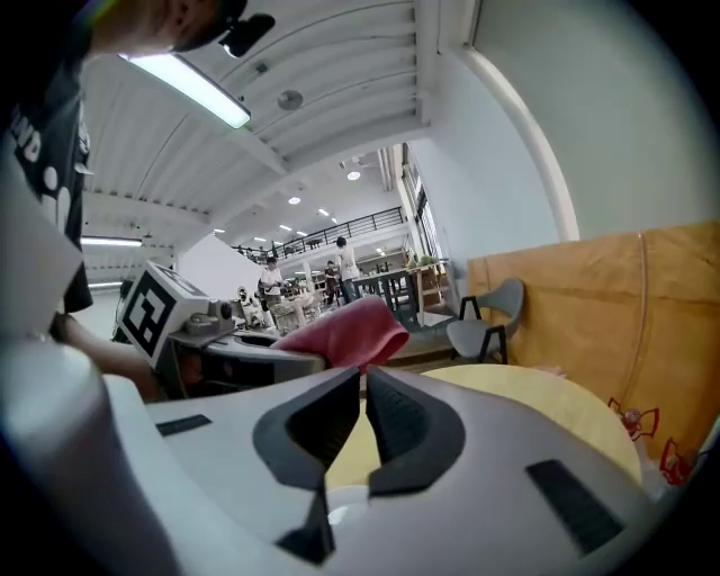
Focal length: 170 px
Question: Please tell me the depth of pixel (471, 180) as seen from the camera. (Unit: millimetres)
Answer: Approximately 1267 millimetres

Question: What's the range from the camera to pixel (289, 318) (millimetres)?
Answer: Approximately 3174 millimetres

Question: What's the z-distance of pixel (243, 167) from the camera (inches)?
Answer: Approximately 71.3 inches

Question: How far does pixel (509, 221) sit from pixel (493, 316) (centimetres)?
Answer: Approximately 83.3 centimetres

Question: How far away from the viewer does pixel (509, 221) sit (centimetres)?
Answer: Approximately 94.2 centimetres

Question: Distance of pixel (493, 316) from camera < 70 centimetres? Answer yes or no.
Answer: No

